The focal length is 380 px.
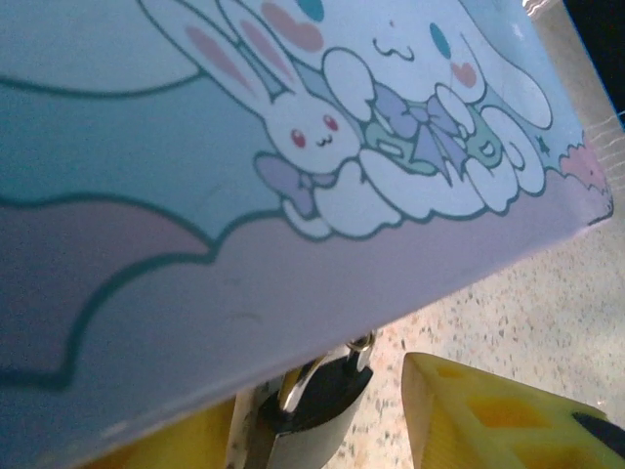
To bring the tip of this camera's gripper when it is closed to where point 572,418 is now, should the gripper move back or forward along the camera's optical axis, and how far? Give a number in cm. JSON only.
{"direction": "back", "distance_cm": 3.2}

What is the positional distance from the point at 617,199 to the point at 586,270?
174 mm

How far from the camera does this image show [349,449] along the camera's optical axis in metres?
0.116

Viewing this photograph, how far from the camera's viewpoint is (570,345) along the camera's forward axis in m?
0.223

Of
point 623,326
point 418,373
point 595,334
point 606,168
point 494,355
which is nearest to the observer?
point 418,373

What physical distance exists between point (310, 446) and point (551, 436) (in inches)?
2.27

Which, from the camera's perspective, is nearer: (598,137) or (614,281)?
(614,281)

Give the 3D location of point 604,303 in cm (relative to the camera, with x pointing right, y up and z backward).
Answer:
(21.3, -5.1, -27.4)

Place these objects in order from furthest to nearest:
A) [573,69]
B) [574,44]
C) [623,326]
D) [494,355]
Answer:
[574,44]
[573,69]
[623,326]
[494,355]

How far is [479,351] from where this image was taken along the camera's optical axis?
170mm

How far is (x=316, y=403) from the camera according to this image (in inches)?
3.85

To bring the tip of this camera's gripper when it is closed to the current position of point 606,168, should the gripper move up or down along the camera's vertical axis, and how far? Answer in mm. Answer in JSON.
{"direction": "up", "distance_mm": 106}

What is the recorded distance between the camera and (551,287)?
0.764ft

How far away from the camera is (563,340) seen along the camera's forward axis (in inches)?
8.67

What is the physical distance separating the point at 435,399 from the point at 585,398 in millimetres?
203

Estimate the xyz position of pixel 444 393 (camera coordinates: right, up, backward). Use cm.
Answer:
(2.4, -2.9, -6.9)

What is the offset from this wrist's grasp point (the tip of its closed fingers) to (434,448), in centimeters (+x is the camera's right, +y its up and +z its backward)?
(2.2, -0.6, 2.2)

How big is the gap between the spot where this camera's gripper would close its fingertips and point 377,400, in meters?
0.047

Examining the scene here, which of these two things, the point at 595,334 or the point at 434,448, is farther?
the point at 595,334

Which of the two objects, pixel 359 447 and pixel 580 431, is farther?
pixel 359 447

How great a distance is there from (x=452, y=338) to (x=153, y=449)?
0.449ft

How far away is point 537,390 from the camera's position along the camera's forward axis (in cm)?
7.0

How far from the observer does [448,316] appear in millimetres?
166

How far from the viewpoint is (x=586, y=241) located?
0.296 metres

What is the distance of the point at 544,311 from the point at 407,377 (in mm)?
171

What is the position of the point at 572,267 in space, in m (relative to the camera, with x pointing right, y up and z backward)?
(0.183, -0.023, -0.264)
